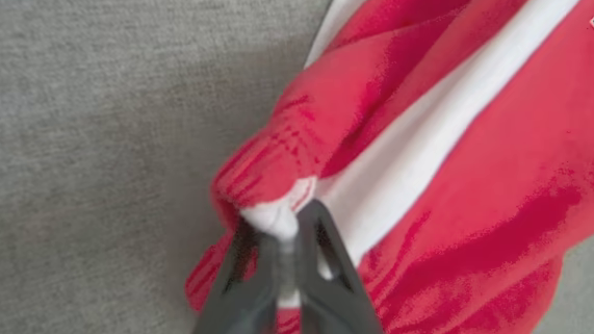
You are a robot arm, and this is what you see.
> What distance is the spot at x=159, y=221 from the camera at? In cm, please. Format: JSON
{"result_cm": 14}
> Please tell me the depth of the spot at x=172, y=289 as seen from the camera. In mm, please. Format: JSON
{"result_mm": 139}
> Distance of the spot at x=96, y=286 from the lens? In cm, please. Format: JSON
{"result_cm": 13}
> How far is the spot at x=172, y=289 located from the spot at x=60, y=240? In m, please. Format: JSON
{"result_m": 0.03}
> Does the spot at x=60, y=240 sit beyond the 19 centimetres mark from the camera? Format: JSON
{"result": false}
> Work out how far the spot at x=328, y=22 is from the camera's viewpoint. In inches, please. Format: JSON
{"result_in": 7}
